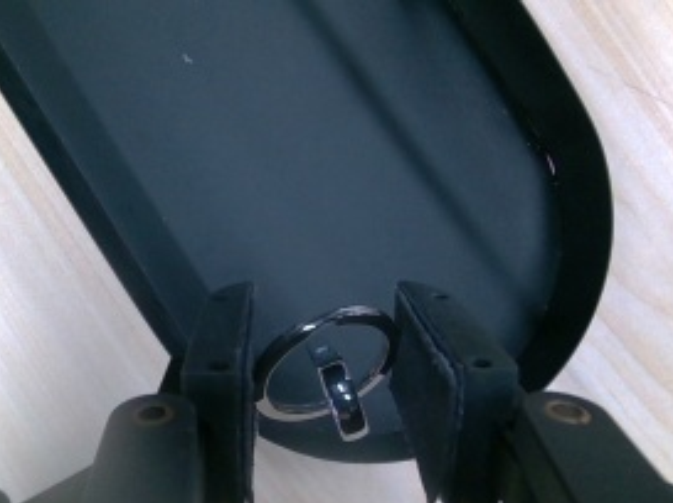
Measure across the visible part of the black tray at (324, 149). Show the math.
True size ≈ 18.5 cm
Edge pixels: (67, 194), (607, 194)
Size in the image = 607 − 67 = 540 px
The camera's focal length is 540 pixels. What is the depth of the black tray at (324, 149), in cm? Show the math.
Distance from the camera = focal length × true size / size in the image = 540 × 18.5 / 540 = 18.5 cm
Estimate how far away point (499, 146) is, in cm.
19.7
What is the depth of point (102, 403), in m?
0.198
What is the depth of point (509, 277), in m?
0.197
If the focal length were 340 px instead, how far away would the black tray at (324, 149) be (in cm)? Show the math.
Distance from the camera = focal length × true size / size in the image = 340 × 18.5 / 540 = 11.6 cm
